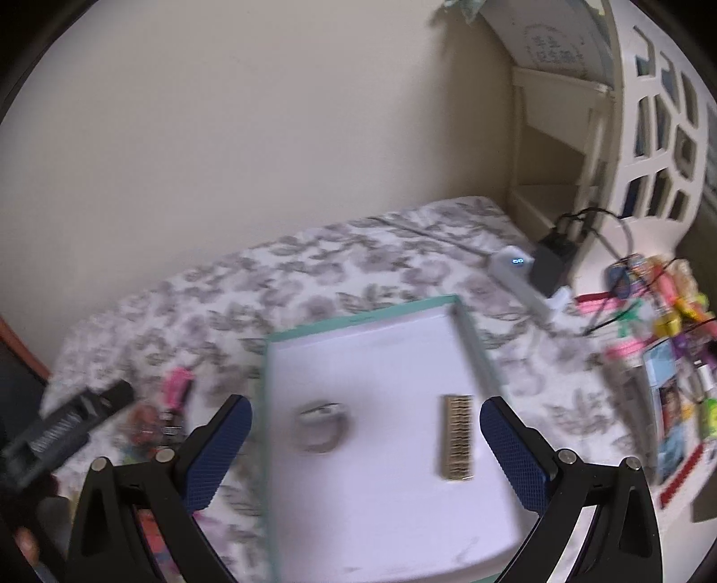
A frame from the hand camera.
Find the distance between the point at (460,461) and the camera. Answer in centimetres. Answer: 20.4
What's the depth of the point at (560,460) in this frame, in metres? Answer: 0.059
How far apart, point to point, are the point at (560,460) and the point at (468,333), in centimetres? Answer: 24.7
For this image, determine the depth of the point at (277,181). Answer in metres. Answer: 0.436
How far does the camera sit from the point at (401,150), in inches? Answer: 16.9
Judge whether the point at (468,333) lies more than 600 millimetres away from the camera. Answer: no
